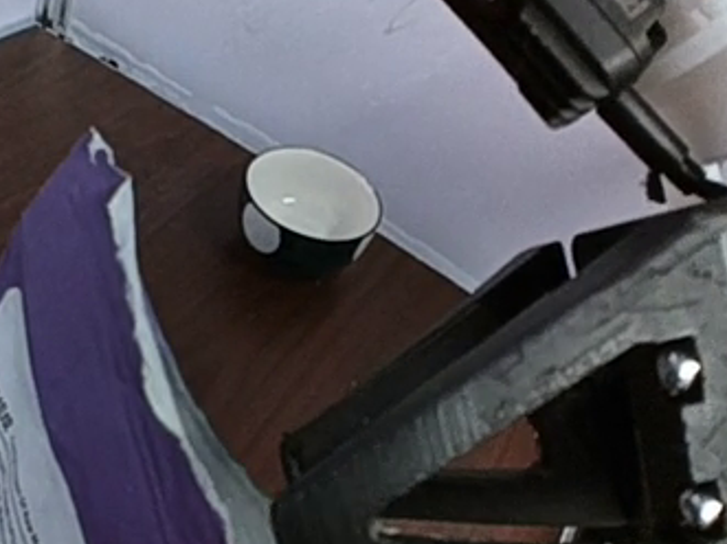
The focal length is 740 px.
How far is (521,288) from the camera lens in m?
0.159

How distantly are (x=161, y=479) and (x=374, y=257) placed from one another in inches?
21.43

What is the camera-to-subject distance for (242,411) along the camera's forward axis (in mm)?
490

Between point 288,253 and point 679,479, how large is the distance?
1.539 feet

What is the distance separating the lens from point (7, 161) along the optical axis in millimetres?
572

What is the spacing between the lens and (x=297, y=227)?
0.590 metres

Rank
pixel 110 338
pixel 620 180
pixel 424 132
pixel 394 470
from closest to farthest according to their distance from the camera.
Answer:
pixel 394 470, pixel 110 338, pixel 620 180, pixel 424 132

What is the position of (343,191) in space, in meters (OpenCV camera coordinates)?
(-0.016, -0.066, 0.609)

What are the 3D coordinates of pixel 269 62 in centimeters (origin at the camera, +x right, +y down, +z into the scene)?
(-9.2, -21.0, 71.6)

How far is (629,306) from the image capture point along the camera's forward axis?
0.098 m

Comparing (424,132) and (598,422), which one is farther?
(424,132)

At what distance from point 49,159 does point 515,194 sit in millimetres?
416

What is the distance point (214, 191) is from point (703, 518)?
0.578 metres

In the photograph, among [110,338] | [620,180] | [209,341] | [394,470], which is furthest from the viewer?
[620,180]

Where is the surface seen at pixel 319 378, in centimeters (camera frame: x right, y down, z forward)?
(-3.2, 7.8, 53.5)

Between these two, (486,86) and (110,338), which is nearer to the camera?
(110,338)

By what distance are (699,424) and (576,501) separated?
2.27 inches

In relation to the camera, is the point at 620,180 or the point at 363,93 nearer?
the point at 620,180

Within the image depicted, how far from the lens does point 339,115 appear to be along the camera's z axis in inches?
27.98

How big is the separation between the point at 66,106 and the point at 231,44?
0.588 ft

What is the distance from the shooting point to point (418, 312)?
0.623 meters

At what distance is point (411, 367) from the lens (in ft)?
0.501

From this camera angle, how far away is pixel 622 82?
12.7cm
